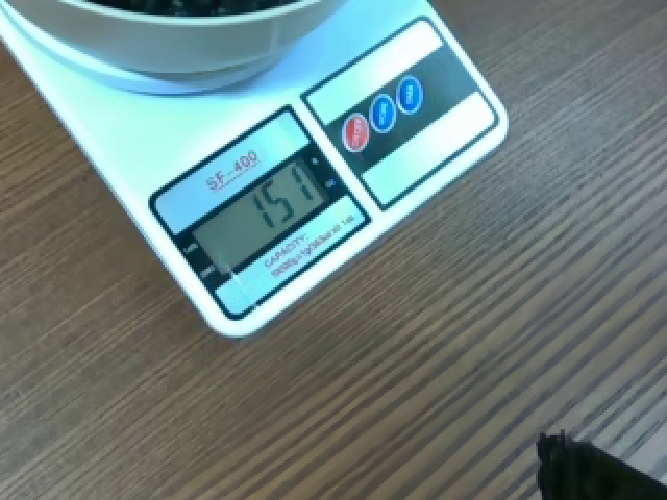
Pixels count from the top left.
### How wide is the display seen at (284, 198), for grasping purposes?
19 millimetres

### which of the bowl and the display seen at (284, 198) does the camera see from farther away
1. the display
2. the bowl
1

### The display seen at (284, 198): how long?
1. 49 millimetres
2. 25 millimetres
1

